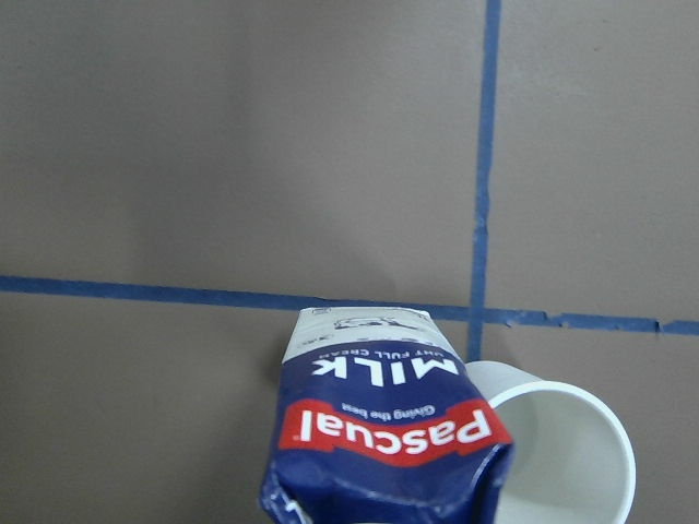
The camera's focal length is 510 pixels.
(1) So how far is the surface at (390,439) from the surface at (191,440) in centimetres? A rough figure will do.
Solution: 21
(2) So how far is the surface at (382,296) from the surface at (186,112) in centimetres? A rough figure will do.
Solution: 17
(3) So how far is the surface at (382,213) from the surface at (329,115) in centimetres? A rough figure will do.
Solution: 7
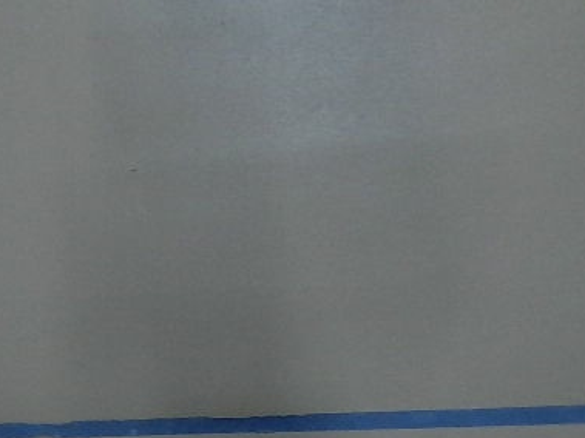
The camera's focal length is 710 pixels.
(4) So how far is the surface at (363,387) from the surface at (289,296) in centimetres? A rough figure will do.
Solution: 7
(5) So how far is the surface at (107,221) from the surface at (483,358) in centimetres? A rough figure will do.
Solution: 23
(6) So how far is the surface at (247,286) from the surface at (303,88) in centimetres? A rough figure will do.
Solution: 12
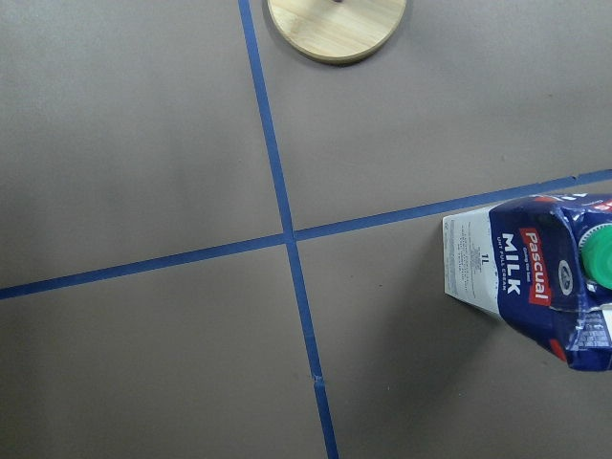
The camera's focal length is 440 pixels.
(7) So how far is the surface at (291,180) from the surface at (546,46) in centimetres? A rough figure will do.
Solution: 26
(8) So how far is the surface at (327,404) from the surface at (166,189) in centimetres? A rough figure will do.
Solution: 24
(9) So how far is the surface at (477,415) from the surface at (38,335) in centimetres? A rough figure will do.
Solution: 41
